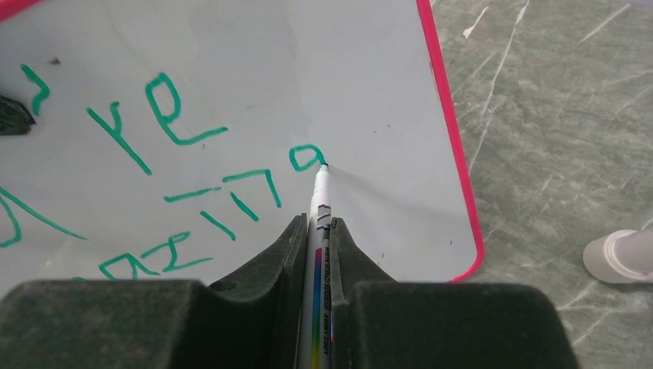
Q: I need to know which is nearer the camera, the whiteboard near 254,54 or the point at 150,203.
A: Going with the whiteboard near 254,54.
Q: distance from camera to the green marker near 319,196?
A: Maybe 0.160m.
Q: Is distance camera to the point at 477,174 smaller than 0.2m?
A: no
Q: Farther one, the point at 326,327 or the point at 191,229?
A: The point at 191,229 is further.
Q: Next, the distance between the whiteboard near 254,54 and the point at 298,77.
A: Around 0.022m.
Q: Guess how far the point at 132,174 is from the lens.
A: The depth is 0.168m.
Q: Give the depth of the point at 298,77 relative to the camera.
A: Roughly 0.154m.
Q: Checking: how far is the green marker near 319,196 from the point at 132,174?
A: Looks like 0.096m.
